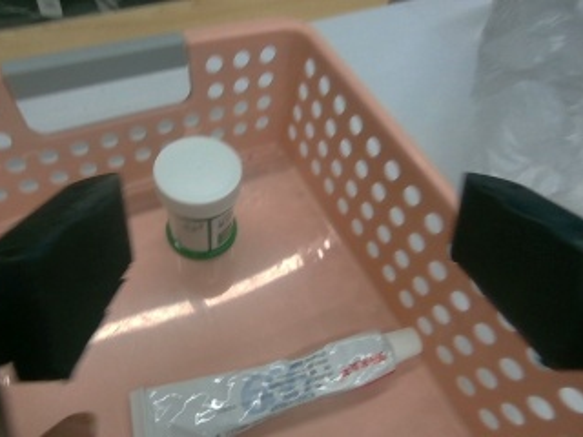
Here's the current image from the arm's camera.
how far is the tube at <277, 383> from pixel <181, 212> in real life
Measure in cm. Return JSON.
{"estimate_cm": 8.6}
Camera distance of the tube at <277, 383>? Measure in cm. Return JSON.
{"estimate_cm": 17.2}
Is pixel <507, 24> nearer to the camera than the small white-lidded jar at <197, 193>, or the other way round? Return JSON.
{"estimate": "small white-lidded jar at <197, 193>"}
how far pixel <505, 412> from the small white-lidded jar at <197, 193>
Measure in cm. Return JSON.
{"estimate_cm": 15.7}
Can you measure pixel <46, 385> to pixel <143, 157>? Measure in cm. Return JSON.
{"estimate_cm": 12.3}
